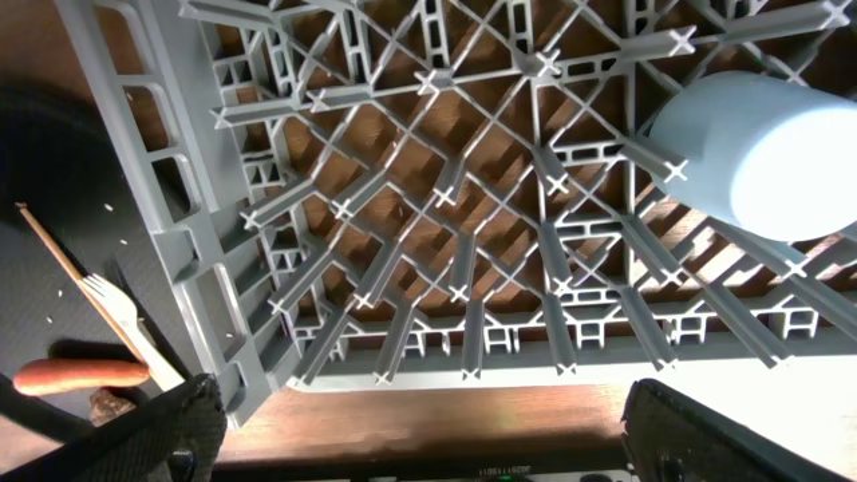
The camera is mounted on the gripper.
For the fingers to point straight at the pale blue cup seen at <757, 147>, how much horizontal and vertical travel is needed? Round it.
13 centimeters right and 3 centimeters up
How far in the gripper's pointing direction does the pale blue cup seen at <757, 147> lie beyond the fingertips? Round it.
roughly 10 centimeters
